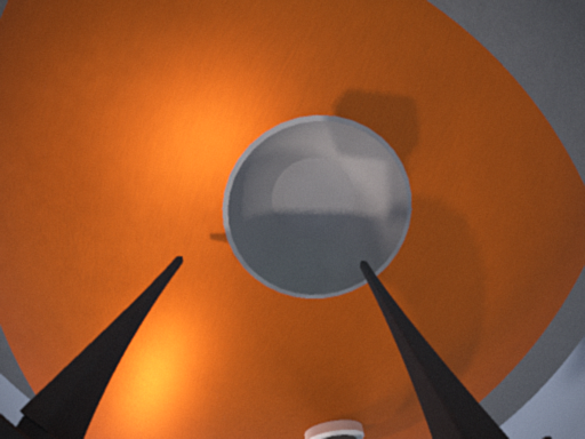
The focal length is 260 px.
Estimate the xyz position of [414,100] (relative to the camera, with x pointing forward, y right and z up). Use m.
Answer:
(0.156, 0.088, 0.086)

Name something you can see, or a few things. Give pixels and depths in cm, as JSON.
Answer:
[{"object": "bowl", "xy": [317, 206], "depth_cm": 17.6}]

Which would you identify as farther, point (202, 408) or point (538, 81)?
point (538, 81)

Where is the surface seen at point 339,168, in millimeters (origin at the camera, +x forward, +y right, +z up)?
(167, 32, 34)

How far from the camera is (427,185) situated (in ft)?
0.582

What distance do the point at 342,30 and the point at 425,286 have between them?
221 millimetres

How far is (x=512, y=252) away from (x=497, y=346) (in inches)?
6.84

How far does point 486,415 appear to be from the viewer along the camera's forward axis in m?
0.042

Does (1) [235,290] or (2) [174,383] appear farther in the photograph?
(2) [174,383]

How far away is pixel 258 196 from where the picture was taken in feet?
0.539

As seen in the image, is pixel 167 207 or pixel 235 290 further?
pixel 235 290

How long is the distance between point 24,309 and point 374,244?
0.476m

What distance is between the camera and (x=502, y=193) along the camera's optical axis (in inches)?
7.14

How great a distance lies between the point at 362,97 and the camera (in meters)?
0.156

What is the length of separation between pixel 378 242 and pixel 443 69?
14.3 centimetres

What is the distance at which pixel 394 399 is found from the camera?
0.272 metres

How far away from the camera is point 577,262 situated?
0.223 metres

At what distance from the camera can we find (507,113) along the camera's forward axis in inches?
6.19
